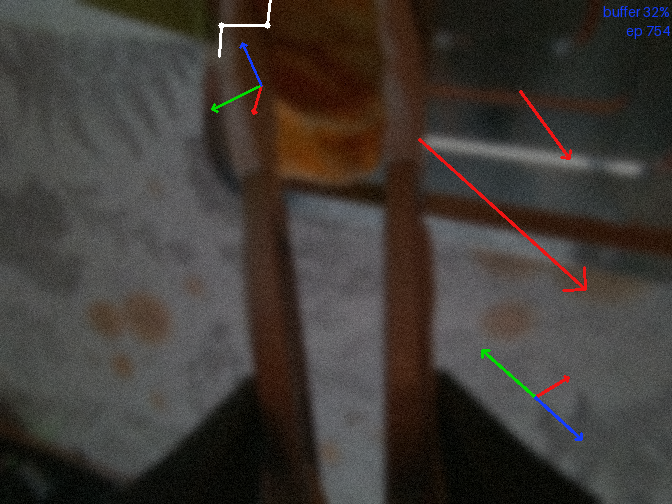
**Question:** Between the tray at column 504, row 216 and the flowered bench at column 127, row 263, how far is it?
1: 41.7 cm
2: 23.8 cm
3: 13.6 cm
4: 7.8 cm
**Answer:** 2: 23.8 cm

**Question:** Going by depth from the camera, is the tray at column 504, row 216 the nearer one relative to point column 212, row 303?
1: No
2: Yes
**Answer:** 2: Yes

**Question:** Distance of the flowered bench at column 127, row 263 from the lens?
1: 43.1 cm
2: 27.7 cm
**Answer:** 2: 27.7 cm

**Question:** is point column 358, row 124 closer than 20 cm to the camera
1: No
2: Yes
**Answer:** 2: Yes

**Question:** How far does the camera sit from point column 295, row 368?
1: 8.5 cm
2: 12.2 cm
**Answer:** 1: 8.5 cm

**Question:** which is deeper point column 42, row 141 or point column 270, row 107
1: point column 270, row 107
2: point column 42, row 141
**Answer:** 2: point column 42, row 141

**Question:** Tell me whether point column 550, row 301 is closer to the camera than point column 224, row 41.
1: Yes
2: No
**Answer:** 2: No

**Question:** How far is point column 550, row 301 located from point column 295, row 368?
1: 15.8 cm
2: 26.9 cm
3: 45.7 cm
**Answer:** 1: 15.8 cm

